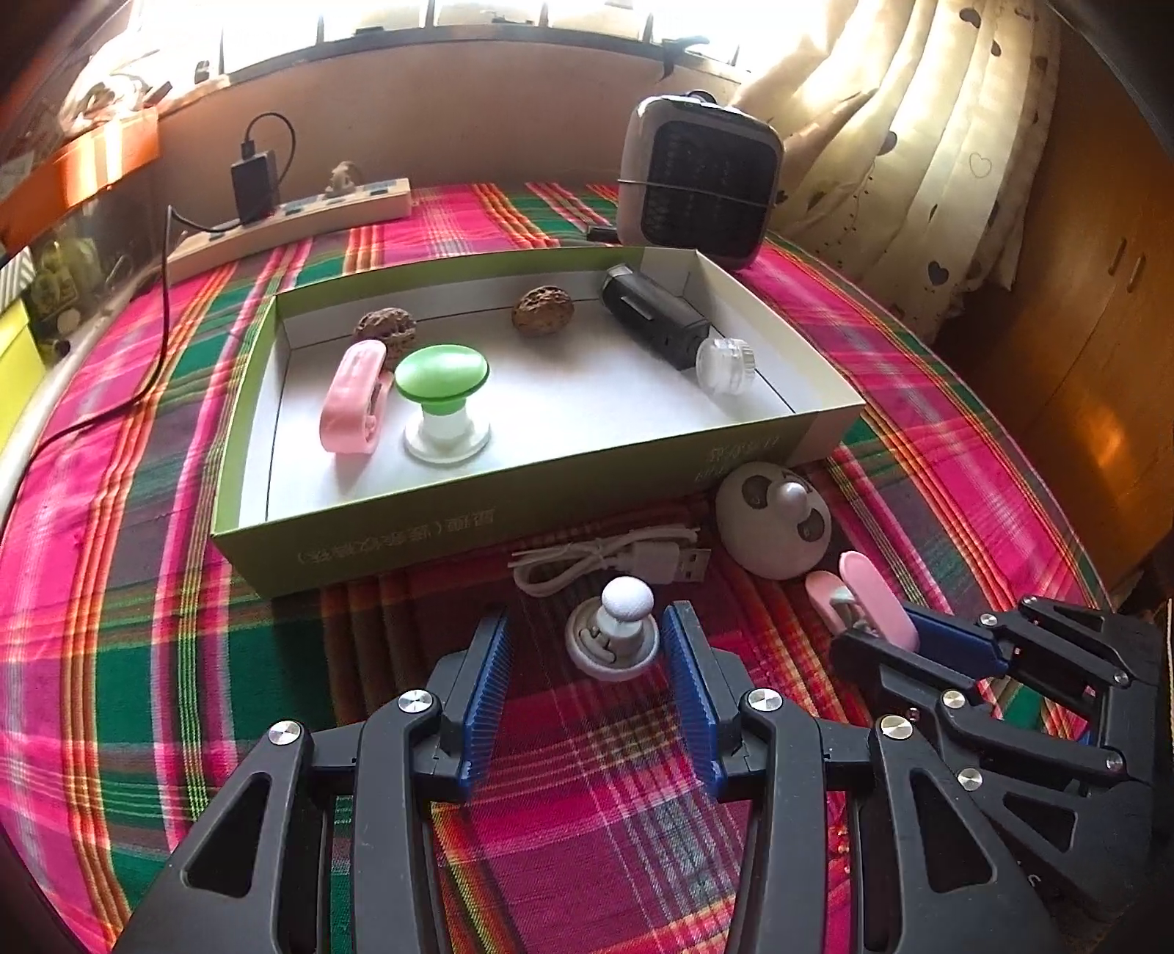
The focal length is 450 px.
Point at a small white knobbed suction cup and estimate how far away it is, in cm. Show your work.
Pixel: (613, 634)
Opposite edges: (566, 638), (656, 623)
Apparent size = √((656 − 566)² + (638 − 623)²) = 91 px
Real size ≈ 2.4 cm
Distance from the camera = focal length × real size / apparent size = 450 × 2.4 / 91 = 11.9 cm
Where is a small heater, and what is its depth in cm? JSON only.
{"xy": [698, 166], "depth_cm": 24.3}
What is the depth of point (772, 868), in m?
0.040
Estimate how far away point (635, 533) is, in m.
0.136
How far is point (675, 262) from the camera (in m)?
0.241
